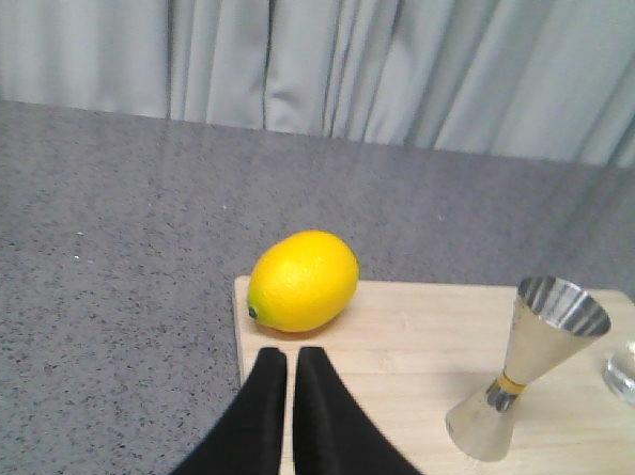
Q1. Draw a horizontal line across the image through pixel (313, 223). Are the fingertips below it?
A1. yes

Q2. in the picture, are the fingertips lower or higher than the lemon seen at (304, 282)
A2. lower

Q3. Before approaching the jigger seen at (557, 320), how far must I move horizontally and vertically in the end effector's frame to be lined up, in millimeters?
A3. right 146 millimetres, then down 73 millimetres

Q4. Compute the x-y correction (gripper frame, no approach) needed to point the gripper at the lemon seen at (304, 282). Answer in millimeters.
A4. right 10 millimetres, then down 78 millimetres

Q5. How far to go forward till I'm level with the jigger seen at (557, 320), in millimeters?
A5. 155 millimetres

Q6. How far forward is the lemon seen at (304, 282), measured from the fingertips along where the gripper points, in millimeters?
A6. 214 millimetres

